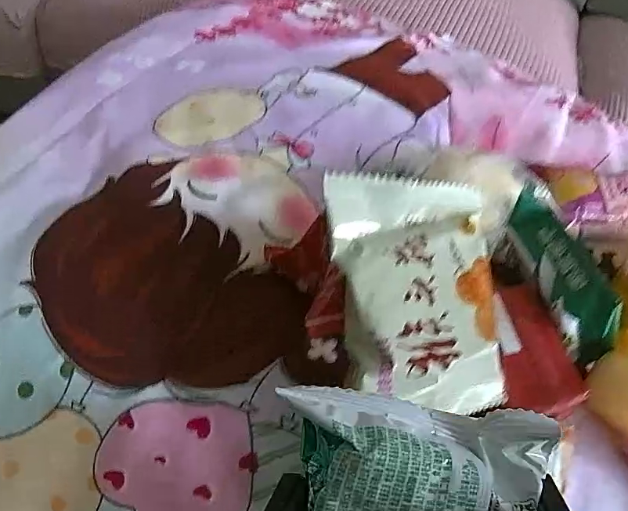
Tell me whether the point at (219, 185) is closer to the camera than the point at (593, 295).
no
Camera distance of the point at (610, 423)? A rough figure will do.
~18 centimetres
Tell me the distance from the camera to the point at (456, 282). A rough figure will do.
~16 centimetres
